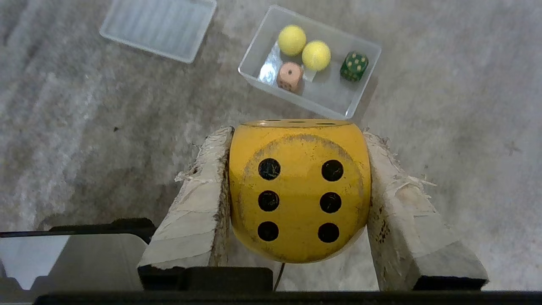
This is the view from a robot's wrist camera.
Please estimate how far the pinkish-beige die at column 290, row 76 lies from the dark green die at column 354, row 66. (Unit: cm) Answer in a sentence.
The actual distance between the pinkish-beige die at column 290, row 76 and the dark green die at column 354, row 66 is close to 14.2 centimeters.
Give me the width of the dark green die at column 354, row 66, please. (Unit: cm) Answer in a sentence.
To grasp the dark green die at column 354, row 66, the gripper must open about 5.1 centimeters.
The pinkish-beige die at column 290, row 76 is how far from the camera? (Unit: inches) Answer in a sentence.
Relative to the camera, the pinkish-beige die at column 290, row 76 sits at a depth of 23.8 inches.
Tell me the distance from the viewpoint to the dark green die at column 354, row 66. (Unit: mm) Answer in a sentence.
The camera is separated from the dark green die at column 354, row 66 by 598 millimeters.
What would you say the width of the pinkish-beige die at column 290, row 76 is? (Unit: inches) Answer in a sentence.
The estimated width of the pinkish-beige die at column 290, row 76 is 2.1 inches.
